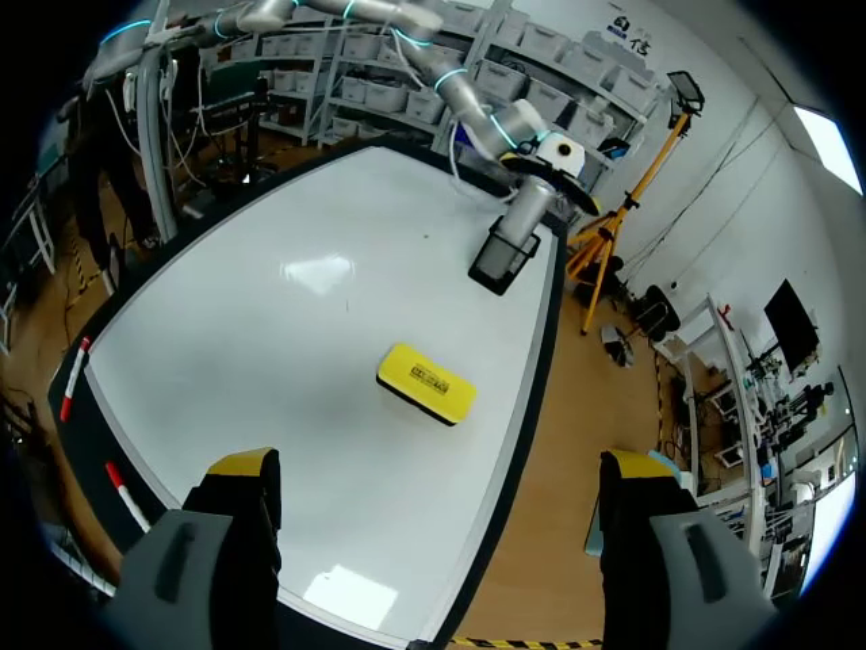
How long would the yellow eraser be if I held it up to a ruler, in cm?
11
